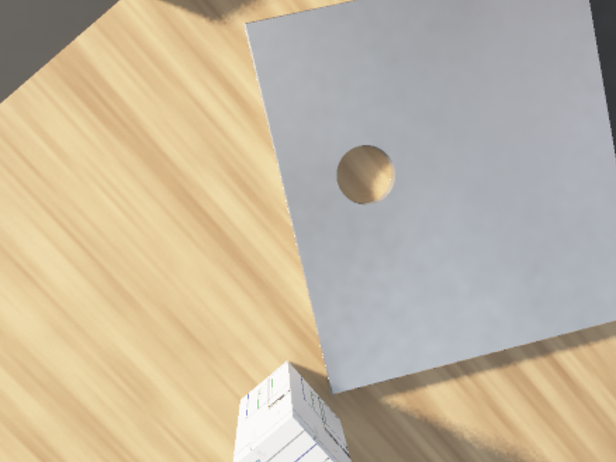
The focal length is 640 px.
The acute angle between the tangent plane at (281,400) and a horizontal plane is 90 deg.
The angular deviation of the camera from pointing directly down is 7 deg.
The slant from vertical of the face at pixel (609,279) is 90 deg.
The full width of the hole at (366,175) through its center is 2.5cm.
